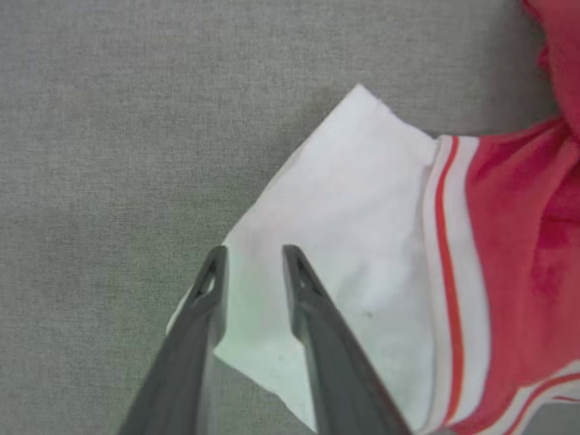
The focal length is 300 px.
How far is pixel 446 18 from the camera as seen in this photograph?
0.152 m

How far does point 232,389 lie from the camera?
151 millimetres

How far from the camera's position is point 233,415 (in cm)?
15.3

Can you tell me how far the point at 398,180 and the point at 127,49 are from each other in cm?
15.2

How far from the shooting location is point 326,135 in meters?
0.132

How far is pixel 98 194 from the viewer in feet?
0.460

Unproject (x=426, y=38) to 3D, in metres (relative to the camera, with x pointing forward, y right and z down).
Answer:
(0.151, 0.068, -0.089)

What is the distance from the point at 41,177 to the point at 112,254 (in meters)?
0.055

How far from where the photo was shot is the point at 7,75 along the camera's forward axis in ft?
0.460

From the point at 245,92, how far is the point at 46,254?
0.130m

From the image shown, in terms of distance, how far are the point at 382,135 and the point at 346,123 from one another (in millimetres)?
18

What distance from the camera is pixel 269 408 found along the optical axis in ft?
0.505

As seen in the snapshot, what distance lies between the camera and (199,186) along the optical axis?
5.64 inches

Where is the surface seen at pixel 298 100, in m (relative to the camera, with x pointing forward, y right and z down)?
(0.147, 0.004, -0.058)

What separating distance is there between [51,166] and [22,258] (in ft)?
0.162

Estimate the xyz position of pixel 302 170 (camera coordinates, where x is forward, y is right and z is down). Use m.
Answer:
(0.131, 0.005, -0.020)

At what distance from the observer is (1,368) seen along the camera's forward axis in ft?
0.447

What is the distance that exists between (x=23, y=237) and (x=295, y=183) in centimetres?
14.1
